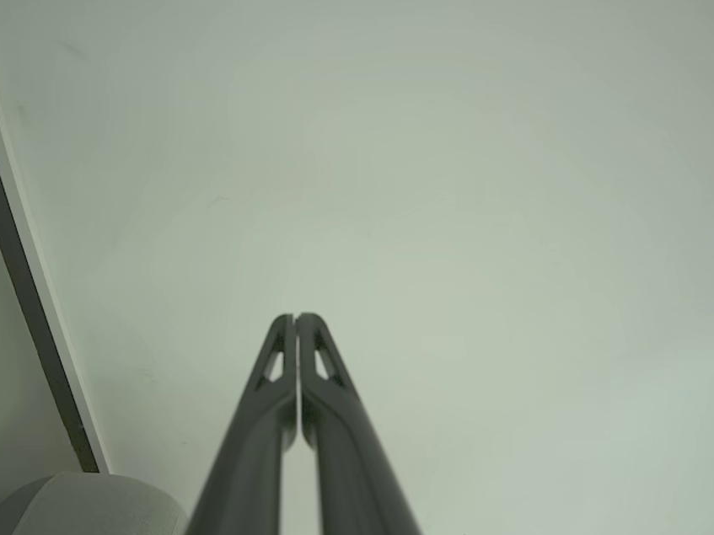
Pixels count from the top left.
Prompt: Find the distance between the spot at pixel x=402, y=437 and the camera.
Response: 88.4 centimeters

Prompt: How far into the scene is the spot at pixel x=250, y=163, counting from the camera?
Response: 60.4 centimeters

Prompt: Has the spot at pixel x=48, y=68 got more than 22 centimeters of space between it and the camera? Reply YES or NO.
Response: YES

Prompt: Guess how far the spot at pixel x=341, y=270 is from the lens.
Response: 69.7 centimeters

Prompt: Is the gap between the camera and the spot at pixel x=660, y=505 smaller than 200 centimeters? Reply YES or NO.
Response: YES

